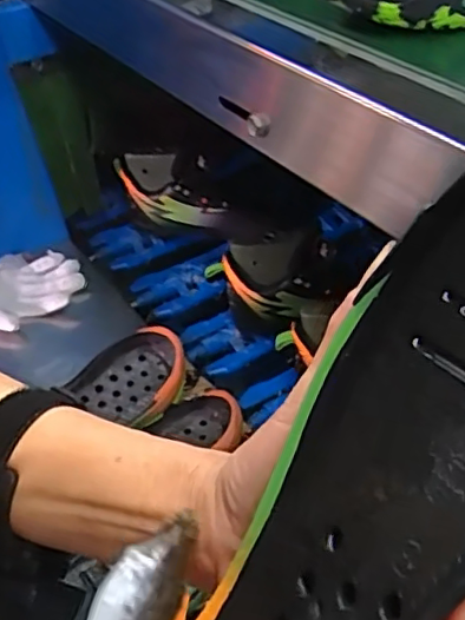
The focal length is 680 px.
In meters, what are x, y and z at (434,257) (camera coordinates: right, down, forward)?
(0.062, -0.016, 0.203)

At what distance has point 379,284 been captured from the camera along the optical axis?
0.207 m

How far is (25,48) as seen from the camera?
2.888 ft

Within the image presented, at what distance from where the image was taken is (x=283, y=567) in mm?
215

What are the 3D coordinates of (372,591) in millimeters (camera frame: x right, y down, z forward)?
(41, 82, 189)

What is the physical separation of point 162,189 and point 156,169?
2.8 centimetres

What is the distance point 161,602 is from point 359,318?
4.03 inches

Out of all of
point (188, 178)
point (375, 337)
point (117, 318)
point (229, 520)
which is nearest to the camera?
point (375, 337)

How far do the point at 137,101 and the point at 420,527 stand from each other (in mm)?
896

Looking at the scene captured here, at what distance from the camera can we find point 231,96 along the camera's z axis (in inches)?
20.24

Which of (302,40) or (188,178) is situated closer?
(302,40)

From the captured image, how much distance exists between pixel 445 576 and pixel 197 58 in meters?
0.455

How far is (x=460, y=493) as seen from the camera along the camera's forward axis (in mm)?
180

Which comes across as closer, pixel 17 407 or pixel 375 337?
pixel 375 337

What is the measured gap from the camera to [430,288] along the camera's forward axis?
0.204 m

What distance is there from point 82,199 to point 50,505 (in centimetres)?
82.4

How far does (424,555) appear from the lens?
0.589 feet

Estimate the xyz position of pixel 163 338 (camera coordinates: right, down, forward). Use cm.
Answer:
(-6.5, 3.0, 68.5)

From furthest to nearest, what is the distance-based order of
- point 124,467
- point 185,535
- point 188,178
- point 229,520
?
1. point 188,178
2. point 124,467
3. point 229,520
4. point 185,535

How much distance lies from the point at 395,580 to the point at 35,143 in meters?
0.869

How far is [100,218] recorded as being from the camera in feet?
3.656

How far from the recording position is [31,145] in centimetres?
94.6

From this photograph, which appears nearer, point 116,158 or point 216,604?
point 216,604
